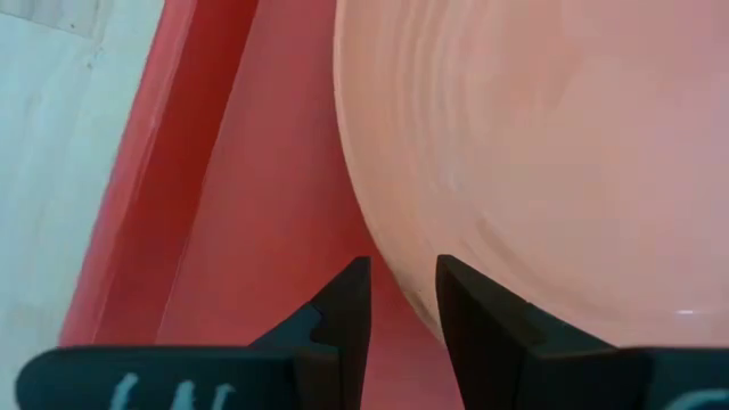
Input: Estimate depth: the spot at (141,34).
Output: 13.1 cm
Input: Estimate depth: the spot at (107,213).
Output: 10.8 cm
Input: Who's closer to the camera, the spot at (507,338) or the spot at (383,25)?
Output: The spot at (507,338)
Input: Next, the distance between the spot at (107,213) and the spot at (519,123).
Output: 14.1 cm
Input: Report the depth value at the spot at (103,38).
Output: 13.0 cm
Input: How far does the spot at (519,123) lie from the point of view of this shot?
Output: 13.6 cm
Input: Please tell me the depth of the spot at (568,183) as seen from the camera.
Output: 13.8 cm
